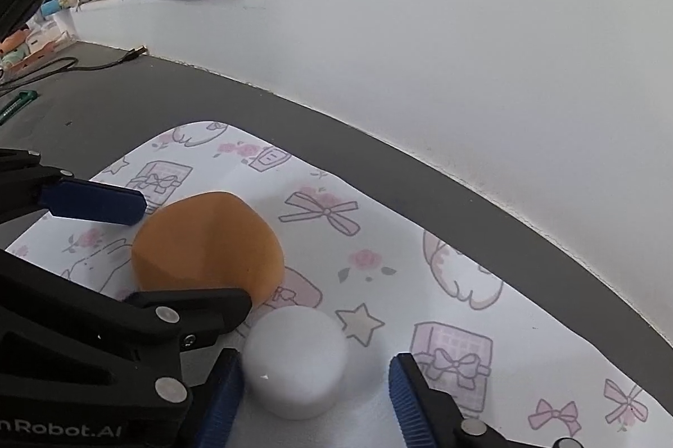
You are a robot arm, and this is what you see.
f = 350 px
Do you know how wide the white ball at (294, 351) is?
Roughly 34 mm.
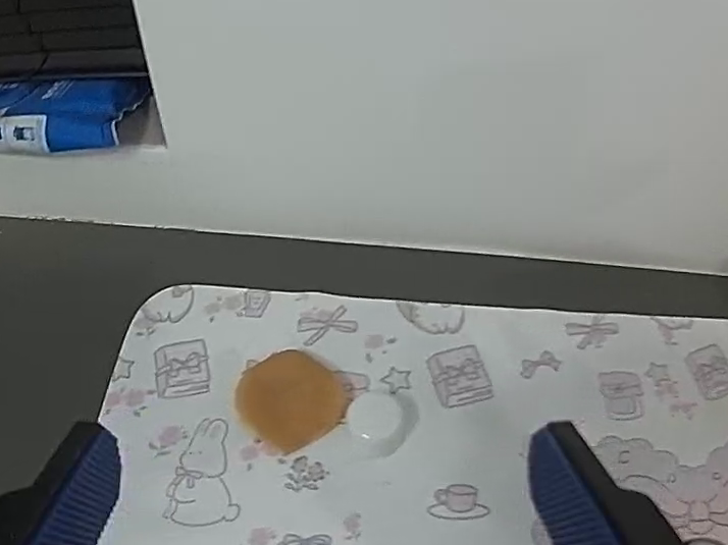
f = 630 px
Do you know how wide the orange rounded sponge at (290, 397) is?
Roughly 64 mm.
